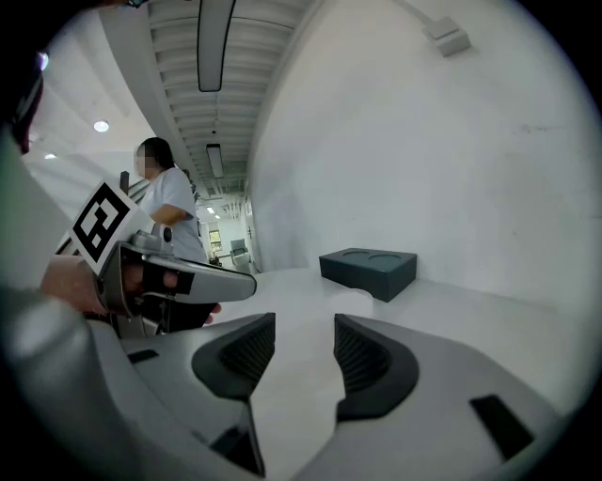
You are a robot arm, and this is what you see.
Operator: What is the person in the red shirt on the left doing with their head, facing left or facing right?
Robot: The shirt is white; facing left.
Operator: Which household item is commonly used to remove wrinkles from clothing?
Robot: A clothes iron.
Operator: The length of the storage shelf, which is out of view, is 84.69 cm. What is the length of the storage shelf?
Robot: The storage shelf is 84.69 cm long.
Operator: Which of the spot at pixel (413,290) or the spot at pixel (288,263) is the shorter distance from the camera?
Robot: spot at pixel (413,290)
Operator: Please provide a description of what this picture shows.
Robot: A gripper with dark ridged fingertips is held above a white surface beside a wall, with a dark rectangular block ahead and a person standing in the background to the left.
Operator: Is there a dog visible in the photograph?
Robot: No, there is not.
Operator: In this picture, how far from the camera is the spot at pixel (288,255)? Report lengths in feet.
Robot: 3.9
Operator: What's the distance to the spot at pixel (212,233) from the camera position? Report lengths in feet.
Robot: 10.5
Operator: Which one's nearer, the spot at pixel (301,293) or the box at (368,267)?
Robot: box at (368,267)
